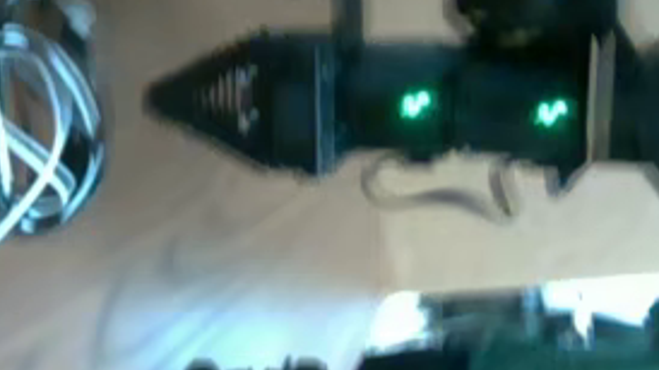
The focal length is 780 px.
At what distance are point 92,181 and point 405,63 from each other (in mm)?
225

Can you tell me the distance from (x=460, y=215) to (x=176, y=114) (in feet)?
2.193

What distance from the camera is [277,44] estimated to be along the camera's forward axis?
0.343 metres

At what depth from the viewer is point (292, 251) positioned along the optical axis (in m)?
0.762

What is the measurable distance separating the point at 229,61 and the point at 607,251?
2.353ft

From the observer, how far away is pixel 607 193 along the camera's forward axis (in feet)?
3.058

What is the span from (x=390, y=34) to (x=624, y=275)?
0.395m

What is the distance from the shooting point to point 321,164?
34.8cm

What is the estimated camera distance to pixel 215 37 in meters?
0.667

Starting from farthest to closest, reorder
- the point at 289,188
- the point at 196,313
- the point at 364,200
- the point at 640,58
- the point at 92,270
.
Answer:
1. the point at 364,200
2. the point at 289,188
3. the point at 196,313
4. the point at 92,270
5. the point at 640,58

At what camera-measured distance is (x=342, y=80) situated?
35.2 centimetres

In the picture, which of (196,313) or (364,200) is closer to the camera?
(196,313)

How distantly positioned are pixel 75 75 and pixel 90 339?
163mm

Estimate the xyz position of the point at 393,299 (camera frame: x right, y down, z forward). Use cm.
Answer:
(7.9, 14.5, 103.3)

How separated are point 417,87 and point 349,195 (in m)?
0.587

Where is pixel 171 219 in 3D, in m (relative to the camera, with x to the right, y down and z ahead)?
(-0.117, 0.025, 0.572)

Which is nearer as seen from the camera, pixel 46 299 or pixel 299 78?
pixel 299 78

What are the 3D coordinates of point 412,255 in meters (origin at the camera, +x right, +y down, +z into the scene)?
(0.105, 0.090, 1.041)

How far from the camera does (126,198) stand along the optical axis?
1.708ft

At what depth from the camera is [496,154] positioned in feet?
1.152

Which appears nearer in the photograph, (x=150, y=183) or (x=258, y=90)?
(x=258, y=90)

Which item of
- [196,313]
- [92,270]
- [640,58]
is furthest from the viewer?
[196,313]

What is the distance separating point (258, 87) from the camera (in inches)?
13.75
